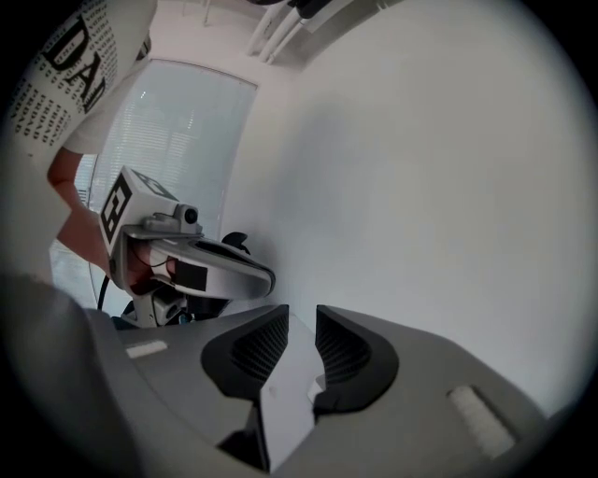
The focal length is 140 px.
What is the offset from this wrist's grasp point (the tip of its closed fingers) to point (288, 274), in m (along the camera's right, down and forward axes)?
(-0.057, 0.160, 0.654)

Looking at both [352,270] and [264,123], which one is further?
[264,123]

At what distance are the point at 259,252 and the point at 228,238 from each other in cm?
32.1

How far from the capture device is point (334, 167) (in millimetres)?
567

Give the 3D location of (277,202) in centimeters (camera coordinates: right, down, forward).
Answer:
(-16.3, -24.0, 98.9)

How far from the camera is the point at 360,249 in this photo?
43.2cm

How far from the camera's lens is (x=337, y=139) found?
55.7cm

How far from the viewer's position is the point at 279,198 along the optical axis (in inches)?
37.95

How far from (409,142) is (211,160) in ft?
4.26

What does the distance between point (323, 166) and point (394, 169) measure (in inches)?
13.61

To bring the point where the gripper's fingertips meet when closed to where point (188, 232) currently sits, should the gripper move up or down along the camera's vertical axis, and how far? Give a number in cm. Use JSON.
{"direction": "up", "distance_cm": 5.6}

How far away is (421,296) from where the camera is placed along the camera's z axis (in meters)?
0.26

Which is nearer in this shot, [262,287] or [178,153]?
[262,287]

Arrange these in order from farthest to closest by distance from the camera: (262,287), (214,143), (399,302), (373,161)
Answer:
(214,143), (373,161), (399,302), (262,287)

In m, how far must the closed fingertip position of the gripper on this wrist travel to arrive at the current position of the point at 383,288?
0.36

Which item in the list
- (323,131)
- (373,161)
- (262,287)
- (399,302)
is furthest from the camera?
(323,131)

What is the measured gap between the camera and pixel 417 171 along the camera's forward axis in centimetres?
29.4

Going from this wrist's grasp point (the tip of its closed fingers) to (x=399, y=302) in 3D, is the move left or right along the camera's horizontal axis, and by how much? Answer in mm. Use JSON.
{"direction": "right", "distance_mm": 271}

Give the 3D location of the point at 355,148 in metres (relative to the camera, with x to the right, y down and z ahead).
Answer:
(0.217, -0.338, 0.477)

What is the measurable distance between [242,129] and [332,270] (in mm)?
1382

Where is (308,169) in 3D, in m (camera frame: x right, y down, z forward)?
(0.049, -0.358, 0.719)

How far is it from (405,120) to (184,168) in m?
1.38

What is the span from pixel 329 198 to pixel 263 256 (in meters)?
0.73

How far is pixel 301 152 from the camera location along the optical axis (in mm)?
797

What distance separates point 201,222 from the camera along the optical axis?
1034 mm

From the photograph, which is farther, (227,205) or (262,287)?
(227,205)

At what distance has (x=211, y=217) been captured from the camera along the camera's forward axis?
1079mm
